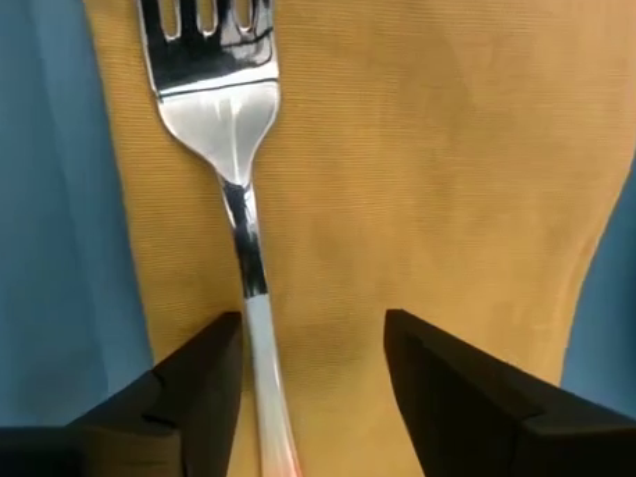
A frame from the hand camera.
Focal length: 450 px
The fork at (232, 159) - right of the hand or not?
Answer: no
